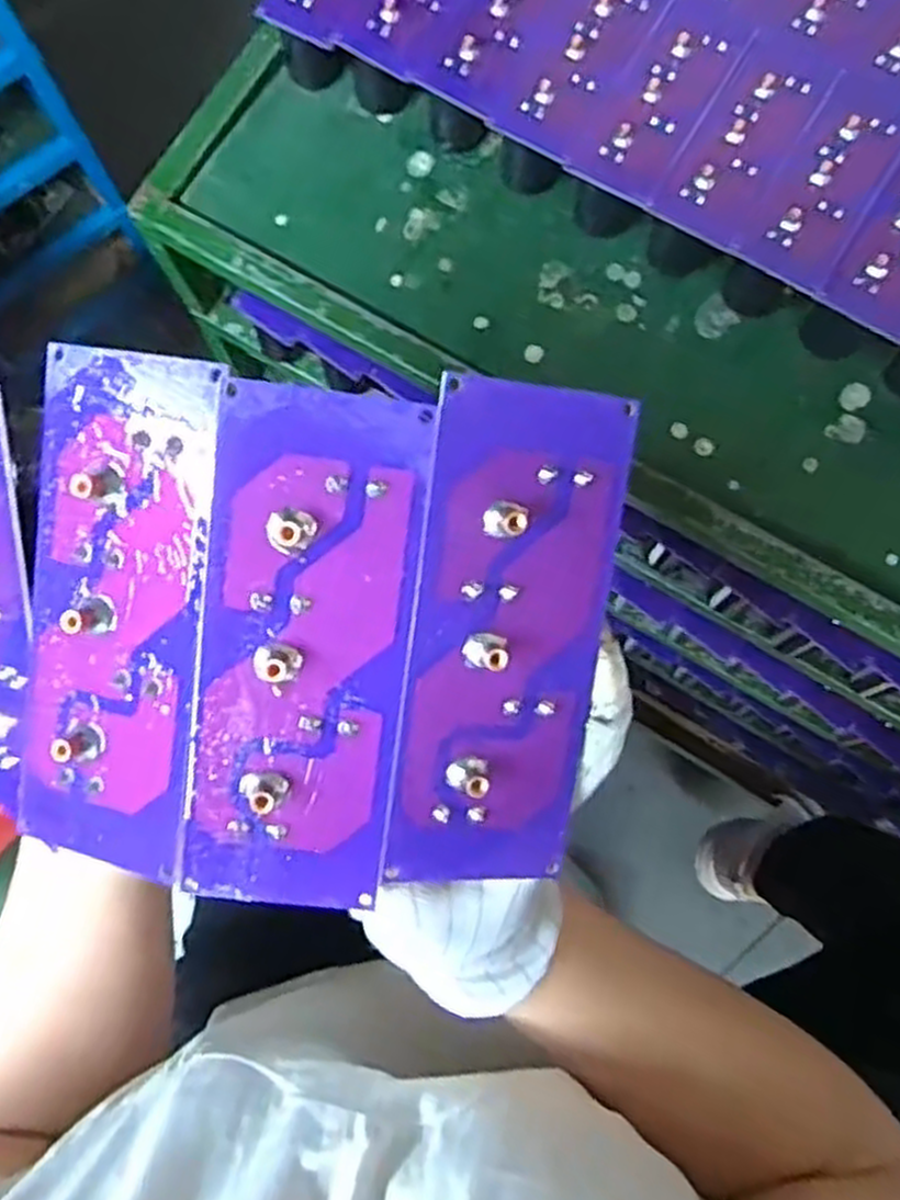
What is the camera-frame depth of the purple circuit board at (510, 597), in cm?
23.5
